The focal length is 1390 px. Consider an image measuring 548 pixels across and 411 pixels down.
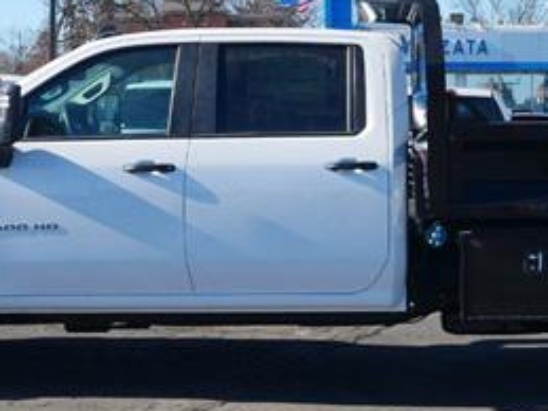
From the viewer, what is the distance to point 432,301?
26.0 ft

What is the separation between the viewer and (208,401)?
26.9ft

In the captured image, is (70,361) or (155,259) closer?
(155,259)

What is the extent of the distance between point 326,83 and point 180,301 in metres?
1.46

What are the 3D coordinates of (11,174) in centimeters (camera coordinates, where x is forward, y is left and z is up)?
(780, 145, 17)

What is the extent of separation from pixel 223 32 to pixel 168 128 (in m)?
0.63

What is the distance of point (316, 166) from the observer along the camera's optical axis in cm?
762

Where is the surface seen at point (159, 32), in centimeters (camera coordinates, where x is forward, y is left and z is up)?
(787, 64, 97)

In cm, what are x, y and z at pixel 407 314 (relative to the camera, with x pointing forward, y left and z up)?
(785, -75, -61)

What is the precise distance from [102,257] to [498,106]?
29.7ft

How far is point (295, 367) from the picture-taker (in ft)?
30.2

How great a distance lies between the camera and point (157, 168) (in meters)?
7.68

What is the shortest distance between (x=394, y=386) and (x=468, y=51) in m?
33.3

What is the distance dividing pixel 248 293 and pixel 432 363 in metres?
2.09

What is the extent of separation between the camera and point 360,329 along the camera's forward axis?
10670mm

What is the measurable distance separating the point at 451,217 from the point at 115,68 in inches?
81.4

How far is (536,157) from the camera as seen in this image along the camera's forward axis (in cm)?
764

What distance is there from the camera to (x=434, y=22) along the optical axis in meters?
7.77

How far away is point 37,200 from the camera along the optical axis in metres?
7.78

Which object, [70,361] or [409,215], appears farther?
[70,361]
